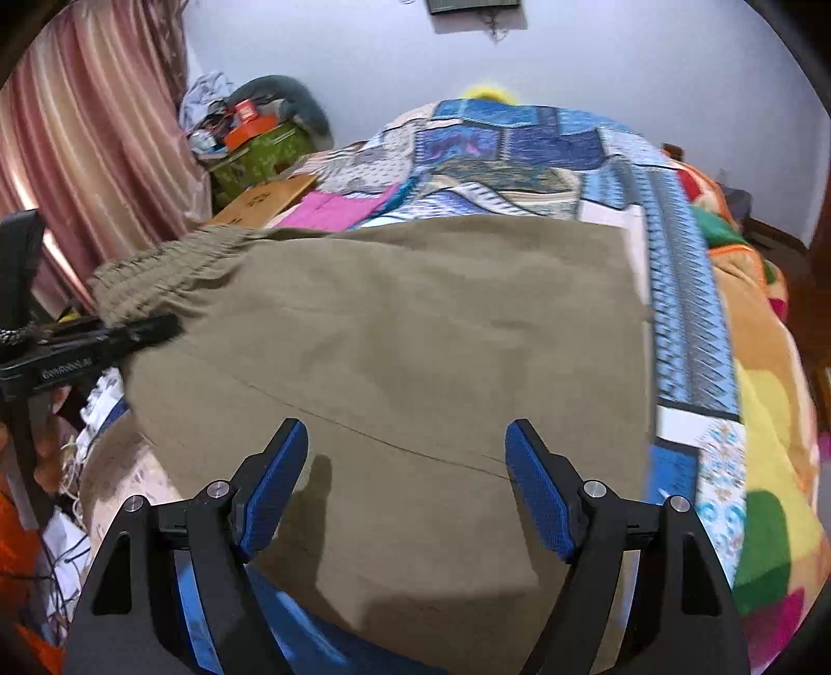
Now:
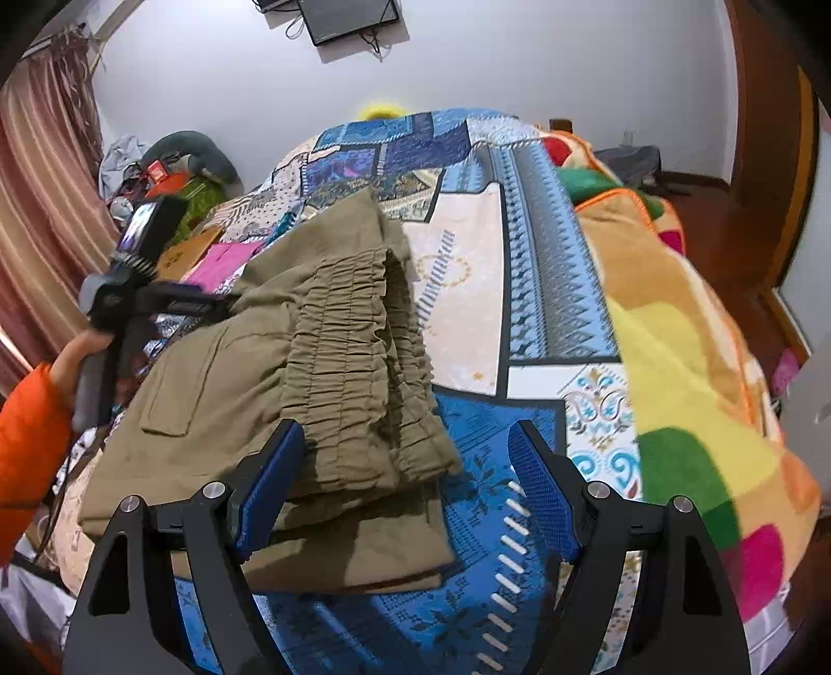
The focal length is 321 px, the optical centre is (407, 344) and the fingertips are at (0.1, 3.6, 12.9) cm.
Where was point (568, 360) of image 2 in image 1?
[707, 411]
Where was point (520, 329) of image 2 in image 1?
[667, 369]
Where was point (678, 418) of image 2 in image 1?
[770, 484]
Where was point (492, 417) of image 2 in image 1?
[646, 454]
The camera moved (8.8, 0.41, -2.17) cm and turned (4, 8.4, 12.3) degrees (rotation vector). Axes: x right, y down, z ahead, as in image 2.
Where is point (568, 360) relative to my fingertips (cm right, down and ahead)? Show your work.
In image 1: (707, 411)
Lens distortion: too large to triangulate
Estimated depth ≈ 20.4 cm
Right of the camera ≈ 11.2 cm
Down from the camera ≈ 1.1 cm
From the fingertips = (right, down, depth) - fingertips = (11.2, 1.1, 20.4) - (0.1, 3.6, 12.9) = (11.1, -2.5, 7.5) cm
Between the fingers? no
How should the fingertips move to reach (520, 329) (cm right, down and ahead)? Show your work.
In image 1: (667, 369)
Lens distortion: too large to triangulate
Estimated depth ≈ 23.7 cm
Right of the camera ≈ 8.7 cm
Down from the camera ≈ -1.1 cm
From the fingertips = (right, down, depth) - fingertips = (8.7, -1.1, 23.7) - (0.1, 3.6, 12.9) = (8.6, -4.7, 10.8) cm
Between the fingers? no
